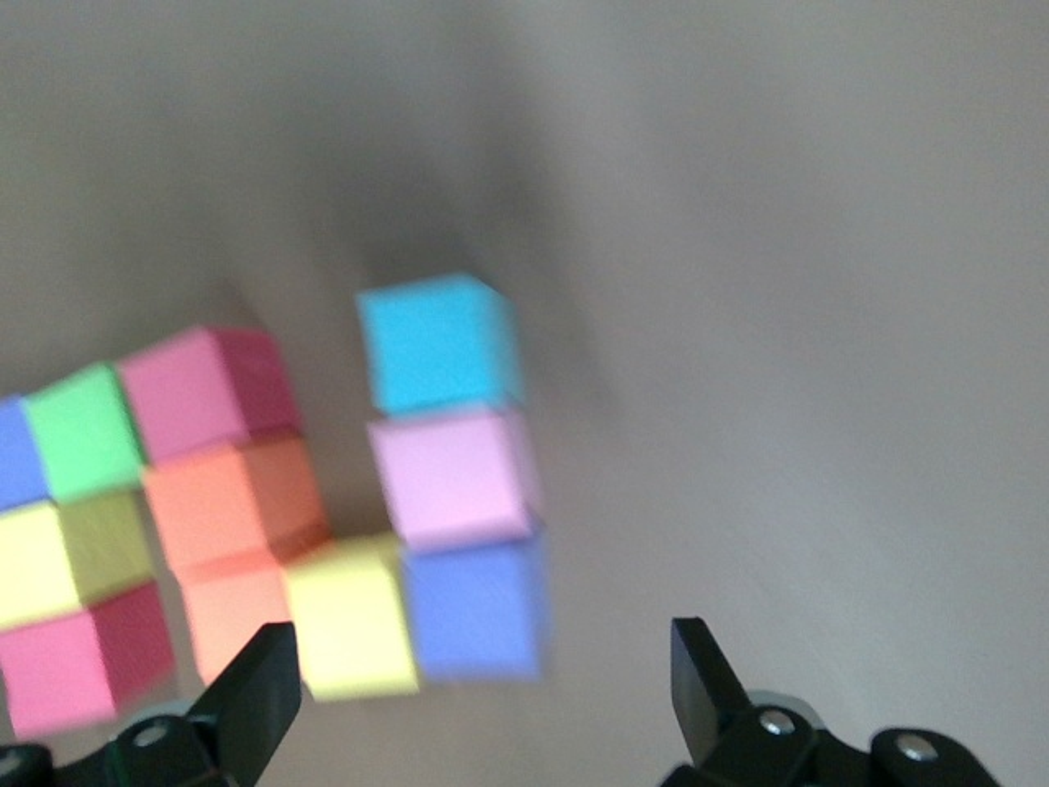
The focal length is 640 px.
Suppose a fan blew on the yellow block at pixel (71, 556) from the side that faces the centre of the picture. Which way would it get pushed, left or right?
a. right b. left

b

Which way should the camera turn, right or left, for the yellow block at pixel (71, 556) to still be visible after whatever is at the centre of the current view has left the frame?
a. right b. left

b

